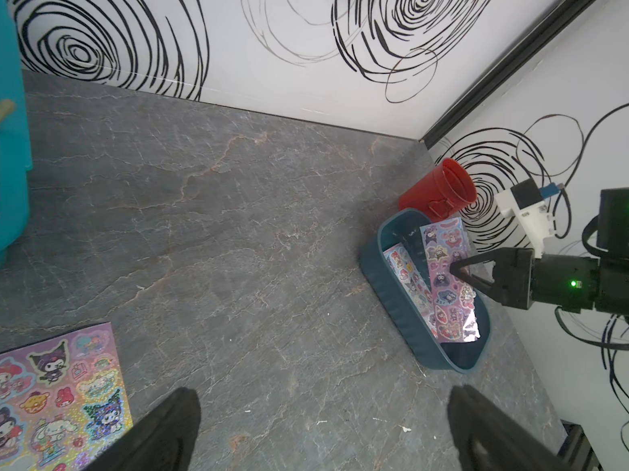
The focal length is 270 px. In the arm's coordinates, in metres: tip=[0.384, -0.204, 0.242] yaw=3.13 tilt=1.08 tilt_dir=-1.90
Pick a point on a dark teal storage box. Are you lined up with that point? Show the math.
Dark teal storage box: at (420, 341)
Going straight down, the gripper lands at: (203, 408)
Error right in the image ≈ 0.283 m
Error up in the image ≈ 0.081 m
Image right, in the arm's axes = (cos(yaw), sin(yaw)) = (cos(3.13), sin(3.13)) = (-1.000, 0.012)
Image up, in the arm's axes = (-sin(yaw), cos(yaw)) = (-0.012, -1.000)
Move = error right × image right + error up × image up = 0.283 × (-1.000, 0.012) + 0.081 × (-0.012, -1.000) = (-0.284, -0.078) m
New position = tip + move = (0.384, -0.204) + (-0.284, -0.078) = (0.100, -0.282) m
Distance to move = √((-0.284)² + (-0.078)²) = 0.295 m
Lined up (within 0.02 m)? 0.295 ≥ 0.02, so no
